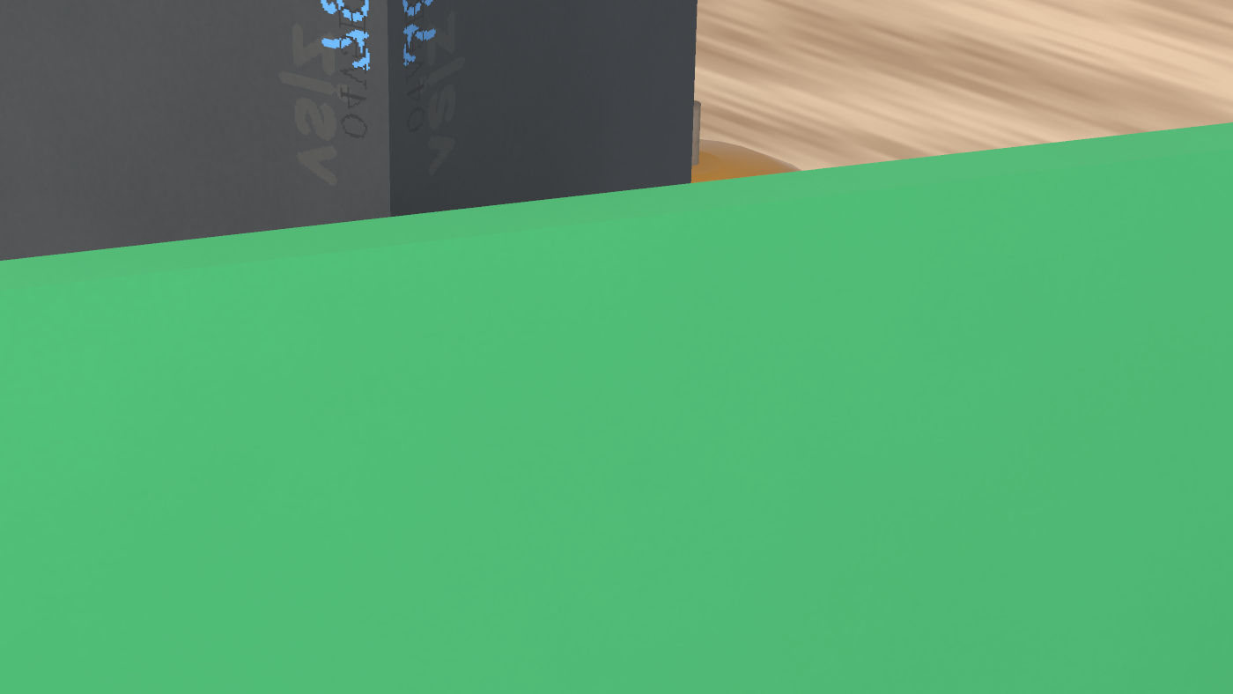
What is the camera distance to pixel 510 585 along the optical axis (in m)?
0.336

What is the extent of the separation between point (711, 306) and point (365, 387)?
3.9cm

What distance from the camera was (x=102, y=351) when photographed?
30.7 centimetres

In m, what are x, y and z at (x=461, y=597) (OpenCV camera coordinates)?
(-0.017, 0.028, 0.334)

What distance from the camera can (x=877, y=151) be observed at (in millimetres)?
903

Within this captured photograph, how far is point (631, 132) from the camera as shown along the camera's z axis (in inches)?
14.63

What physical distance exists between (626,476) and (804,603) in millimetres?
30

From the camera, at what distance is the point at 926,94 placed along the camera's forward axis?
88.3cm

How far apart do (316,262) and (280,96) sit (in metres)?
0.026

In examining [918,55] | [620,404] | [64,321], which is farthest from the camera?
[918,55]

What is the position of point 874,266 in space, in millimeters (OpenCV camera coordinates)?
(29, -9, 332)

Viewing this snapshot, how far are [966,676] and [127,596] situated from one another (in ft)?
0.342

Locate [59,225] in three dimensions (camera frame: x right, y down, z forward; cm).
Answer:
(-6.6, -1.4, 35.3)

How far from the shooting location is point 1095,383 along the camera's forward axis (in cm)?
34.9

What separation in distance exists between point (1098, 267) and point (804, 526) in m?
0.045

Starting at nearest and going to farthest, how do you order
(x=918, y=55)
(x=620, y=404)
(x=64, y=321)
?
1. (x=64, y=321)
2. (x=620, y=404)
3. (x=918, y=55)

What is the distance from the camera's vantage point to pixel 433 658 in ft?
1.105

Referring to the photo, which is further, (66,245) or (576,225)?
(66,245)

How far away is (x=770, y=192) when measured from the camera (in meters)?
0.326

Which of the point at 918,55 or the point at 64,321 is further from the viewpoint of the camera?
the point at 918,55

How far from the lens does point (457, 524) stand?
1.083 ft

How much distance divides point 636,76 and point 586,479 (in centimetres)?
6.1

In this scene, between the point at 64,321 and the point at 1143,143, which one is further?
the point at 1143,143
